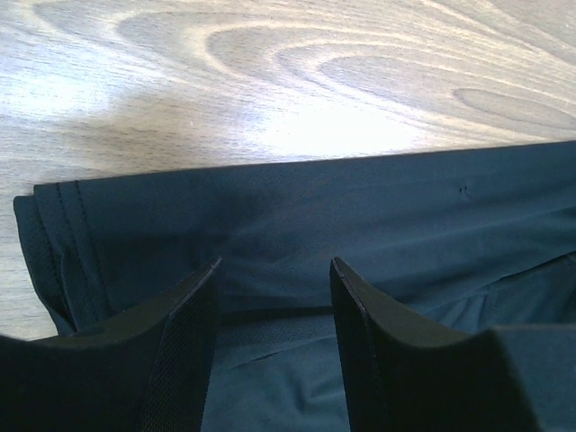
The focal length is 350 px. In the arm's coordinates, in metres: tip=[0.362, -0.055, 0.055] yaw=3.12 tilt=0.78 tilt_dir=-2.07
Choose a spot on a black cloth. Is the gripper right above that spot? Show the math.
Black cloth: at (464, 234)
Spot straight below the gripper: (247, 242)
Gap right in the image ~ 0.160 m
Gap up in the image ~ -0.012 m, after correcting for the viewing angle (in raw pixels, the point is above the landing spot)
Image right, in the arm's axes = (cos(yaw), sin(yaw)) = (cos(3.12), sin(3.12)) = (-1.000, 0.022)
Image up, in the arm's axes = (-sin(yaw), cos(yaw)) = (-0.022, -1.000)
Move = gap right * image right + gap up * image up = 0.160 * (-1.000, 0.022) + (-0.012) * (-0.022, -1.000) = (-0.160, 0.016) m
Target = tip + move = (0.362, -0.055) + (-0.160, 0.016) = (0.202, -0.039) m
Length of the move = sqrt((-0.160)**2 + 0.016**2) = 0.161 m
Lined up (within 0.02 m)? 0.161 >= 0.02, so no
